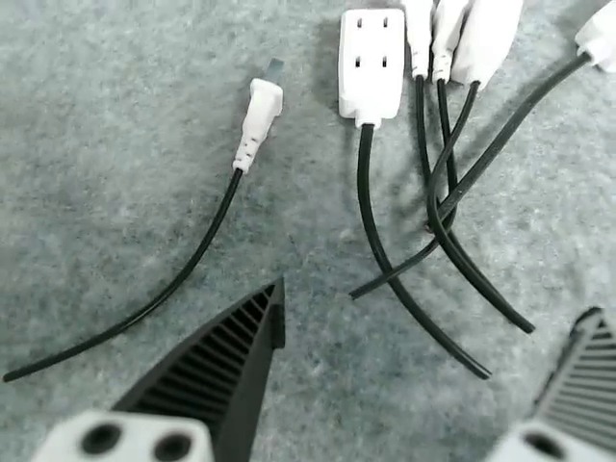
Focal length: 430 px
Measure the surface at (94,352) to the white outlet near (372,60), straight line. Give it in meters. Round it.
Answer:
~0.17 m.
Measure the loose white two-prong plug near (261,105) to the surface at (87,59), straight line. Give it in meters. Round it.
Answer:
~0.09 m.
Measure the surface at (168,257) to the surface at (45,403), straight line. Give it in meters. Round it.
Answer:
~0.07 m.
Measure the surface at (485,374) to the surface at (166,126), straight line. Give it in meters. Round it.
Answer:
~0.18 m.
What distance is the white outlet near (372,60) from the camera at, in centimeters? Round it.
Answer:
~19 cm.
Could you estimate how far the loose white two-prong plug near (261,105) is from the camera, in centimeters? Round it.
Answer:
~19 cm.
